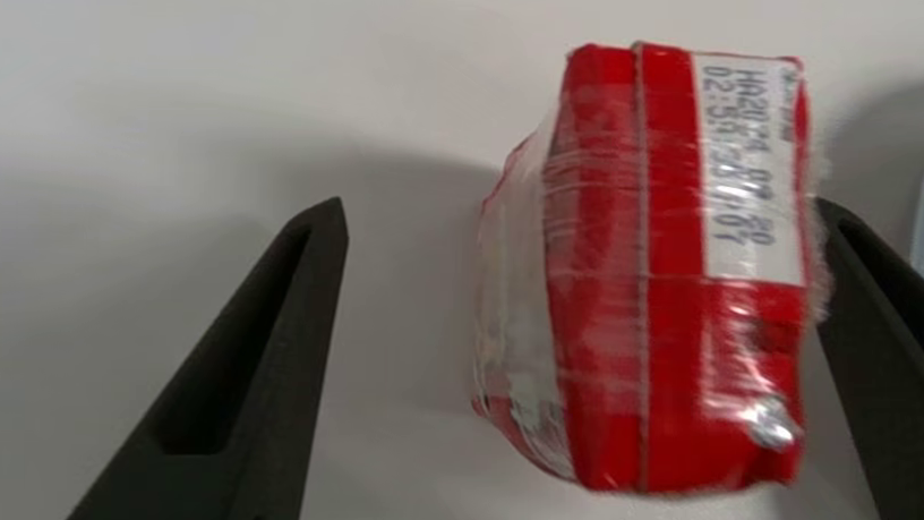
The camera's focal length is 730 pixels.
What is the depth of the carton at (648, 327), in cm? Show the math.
True size ≈ 5.5 cm
Edge pixels: (640, 494), (664, 46)
Size in pixels = √((664 - 640)² + (494 - 46)²) = 449 px
Depth = focal length × true size / size in pixels = 730 × 5.5 / 449 = 8.9 cm
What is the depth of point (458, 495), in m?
0.158
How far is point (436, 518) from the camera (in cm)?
15.7
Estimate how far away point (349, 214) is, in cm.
16.5
